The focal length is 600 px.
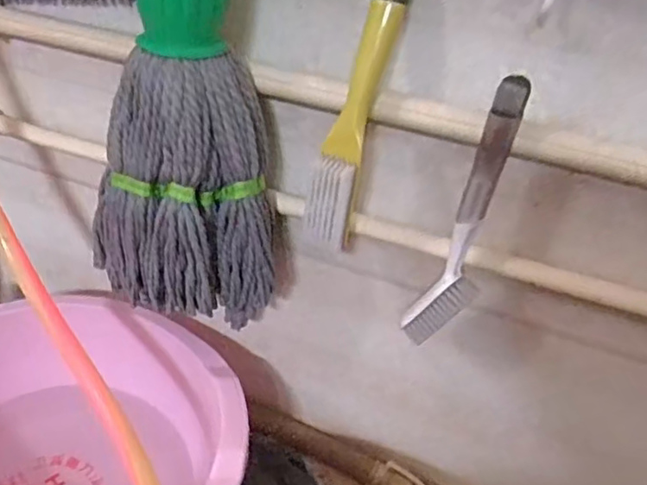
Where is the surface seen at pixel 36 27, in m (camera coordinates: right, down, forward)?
(-0.281, -0.211, 0.575)

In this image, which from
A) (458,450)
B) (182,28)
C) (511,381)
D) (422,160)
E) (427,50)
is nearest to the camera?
(182,28)

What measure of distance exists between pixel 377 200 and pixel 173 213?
19.9cm

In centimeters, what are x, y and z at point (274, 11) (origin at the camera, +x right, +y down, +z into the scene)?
(-4.5, -19.2, 52.6)

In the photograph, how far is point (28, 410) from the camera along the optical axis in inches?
27.24

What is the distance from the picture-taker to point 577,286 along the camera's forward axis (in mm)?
552

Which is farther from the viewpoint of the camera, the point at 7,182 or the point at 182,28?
the point at 7,182

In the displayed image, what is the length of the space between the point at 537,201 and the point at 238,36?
295 mm

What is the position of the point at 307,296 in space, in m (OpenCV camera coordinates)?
(-0.020, 0.062, 0.683)

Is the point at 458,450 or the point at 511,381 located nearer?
the point at 511,381

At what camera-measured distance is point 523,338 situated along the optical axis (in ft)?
2.098

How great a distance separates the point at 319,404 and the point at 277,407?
0.184ft

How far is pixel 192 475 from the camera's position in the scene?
0.678 metres

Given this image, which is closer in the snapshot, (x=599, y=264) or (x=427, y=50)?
(x=427, y=50)

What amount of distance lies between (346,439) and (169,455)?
0.762 ft

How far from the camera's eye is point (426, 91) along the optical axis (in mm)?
521

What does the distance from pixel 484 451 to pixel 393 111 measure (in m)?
0.458

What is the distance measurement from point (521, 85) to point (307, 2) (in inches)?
7.19

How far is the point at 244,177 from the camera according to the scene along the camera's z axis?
50.9 cm

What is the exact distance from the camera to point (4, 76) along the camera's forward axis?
25.54 inches

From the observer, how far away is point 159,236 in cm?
53.3

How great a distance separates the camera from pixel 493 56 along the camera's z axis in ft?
1.630

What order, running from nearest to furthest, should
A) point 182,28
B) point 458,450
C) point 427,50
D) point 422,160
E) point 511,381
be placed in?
point 182,28, point 427,50, point 422,160, point 511,381, point 458,450
